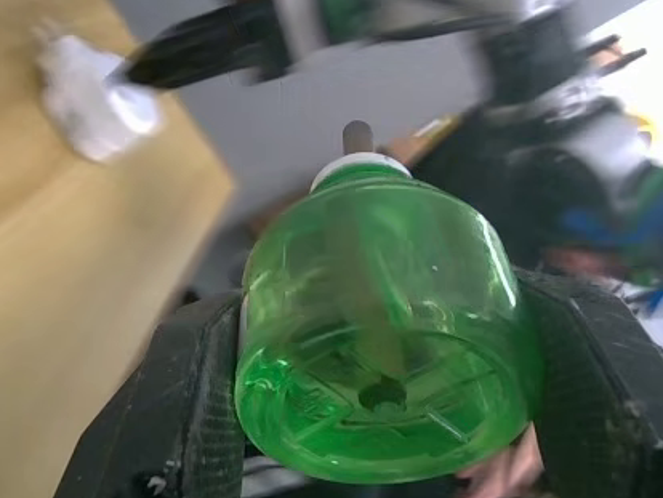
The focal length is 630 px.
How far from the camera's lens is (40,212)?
364mm

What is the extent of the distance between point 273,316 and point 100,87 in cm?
37.8

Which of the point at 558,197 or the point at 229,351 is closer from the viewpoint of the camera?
the point at 229,351

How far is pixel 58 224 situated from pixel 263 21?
167mm

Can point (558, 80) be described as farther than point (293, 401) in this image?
Yes

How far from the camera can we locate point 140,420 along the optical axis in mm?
66

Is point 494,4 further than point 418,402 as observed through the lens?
Yes

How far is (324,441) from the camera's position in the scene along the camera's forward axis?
9.3 centimetres

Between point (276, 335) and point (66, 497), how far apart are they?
0.031m

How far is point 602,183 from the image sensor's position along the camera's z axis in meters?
0.346

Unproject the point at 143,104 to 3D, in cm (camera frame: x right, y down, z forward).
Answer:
(-13.2, -10.1, 44.6)

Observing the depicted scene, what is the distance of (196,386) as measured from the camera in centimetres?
7.1

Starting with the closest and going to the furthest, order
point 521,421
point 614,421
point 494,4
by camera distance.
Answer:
point 614,421 → point 521,421 → point 494,4

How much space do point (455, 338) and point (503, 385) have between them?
0.011m

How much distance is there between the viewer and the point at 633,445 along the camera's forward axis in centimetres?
6.1

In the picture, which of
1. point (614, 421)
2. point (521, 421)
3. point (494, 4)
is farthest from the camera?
point (494, 4)

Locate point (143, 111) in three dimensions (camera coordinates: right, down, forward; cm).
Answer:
(-13.1, -9.6, 44.4)

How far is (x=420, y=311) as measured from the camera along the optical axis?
78 mm

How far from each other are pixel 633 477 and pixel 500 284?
0.103 ft

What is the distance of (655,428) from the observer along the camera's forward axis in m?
0.060

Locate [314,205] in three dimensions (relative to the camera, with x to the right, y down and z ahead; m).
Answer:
(-0.003, -0.007, 0.099)

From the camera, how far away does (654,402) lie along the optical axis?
2.47 inches
